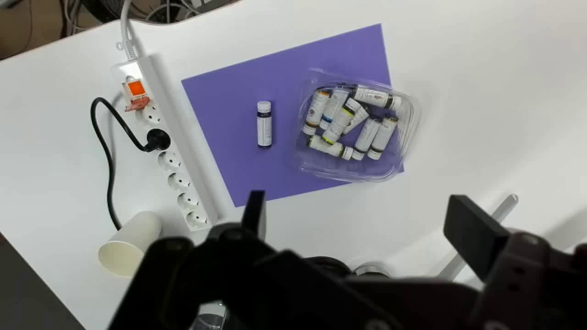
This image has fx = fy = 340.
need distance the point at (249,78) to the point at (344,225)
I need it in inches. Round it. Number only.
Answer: 13
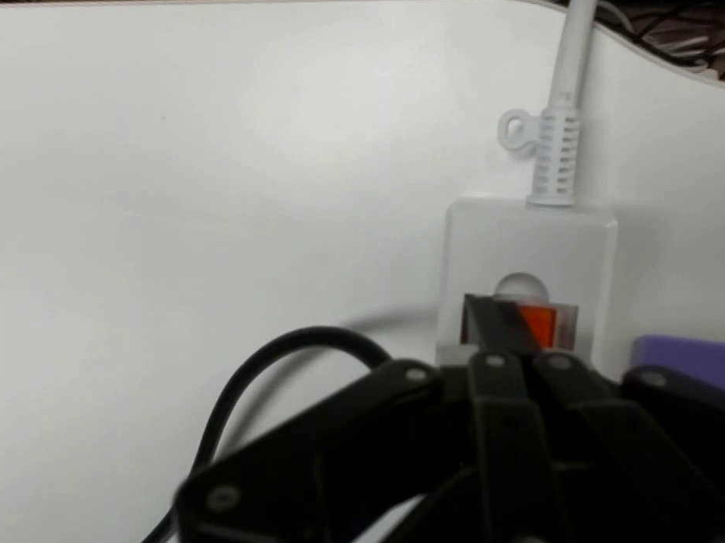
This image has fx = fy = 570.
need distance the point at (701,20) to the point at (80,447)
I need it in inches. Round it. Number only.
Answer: 35
